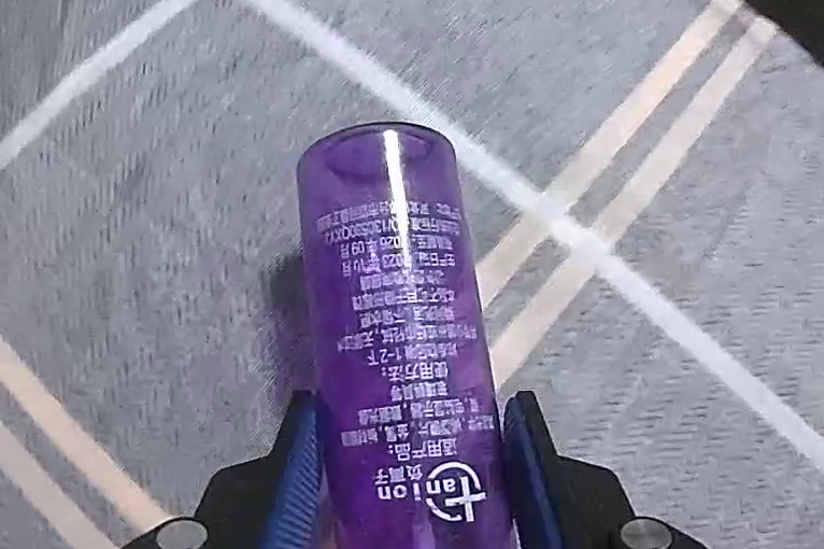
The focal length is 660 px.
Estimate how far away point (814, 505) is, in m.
0.145
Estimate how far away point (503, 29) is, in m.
0.177
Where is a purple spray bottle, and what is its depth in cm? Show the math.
Position in the image: (408, 369)
Endpoints: (326, 472), (500, 449)
Span in the image = sqrt((500 - 326)**2 + (472 - 449)**2) = 176 px
Actual span ~ 2.9 cm
Distance = focal length * actual span / span in the image = 660 * 2.9 / 176 = 10.9 cm
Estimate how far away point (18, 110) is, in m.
0.155
